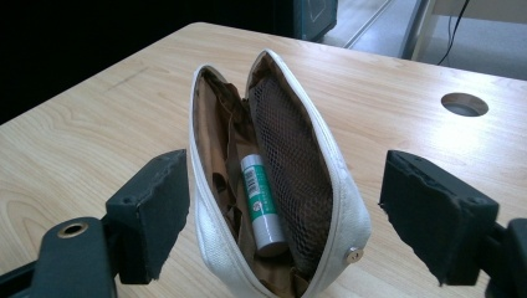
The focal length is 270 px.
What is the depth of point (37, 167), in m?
0.329
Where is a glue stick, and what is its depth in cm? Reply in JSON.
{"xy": [271, 245], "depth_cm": 21.1}
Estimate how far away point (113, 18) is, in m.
1.041
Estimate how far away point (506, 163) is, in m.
0.265
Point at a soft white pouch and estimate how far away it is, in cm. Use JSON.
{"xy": [270, 123], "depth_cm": 23.7}
